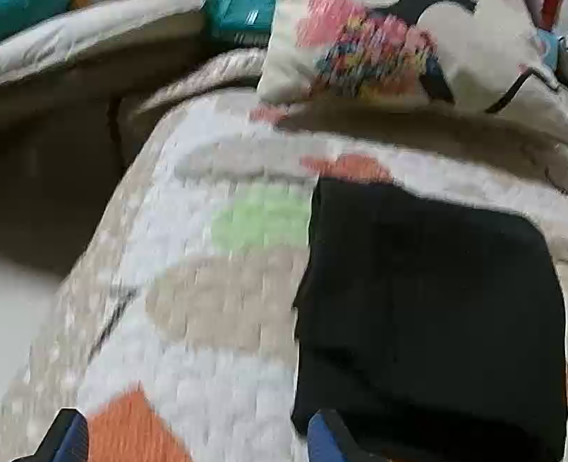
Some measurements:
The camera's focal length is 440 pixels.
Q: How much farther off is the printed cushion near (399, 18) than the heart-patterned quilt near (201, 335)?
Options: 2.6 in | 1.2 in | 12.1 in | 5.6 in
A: 5.6 in
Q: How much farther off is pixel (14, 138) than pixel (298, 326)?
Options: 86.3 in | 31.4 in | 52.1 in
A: 31.4 in
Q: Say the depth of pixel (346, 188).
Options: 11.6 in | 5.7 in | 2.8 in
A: 11.6 in
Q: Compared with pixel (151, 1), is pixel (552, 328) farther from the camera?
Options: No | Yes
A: No
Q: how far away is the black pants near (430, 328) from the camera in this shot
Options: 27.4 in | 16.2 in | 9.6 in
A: 9.6 in
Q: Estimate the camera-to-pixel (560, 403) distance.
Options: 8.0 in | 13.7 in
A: 8.0 in
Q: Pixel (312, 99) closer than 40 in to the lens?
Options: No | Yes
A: Yes
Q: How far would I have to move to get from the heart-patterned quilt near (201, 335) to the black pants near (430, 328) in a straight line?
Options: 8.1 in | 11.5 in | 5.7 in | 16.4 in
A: 5.7 in
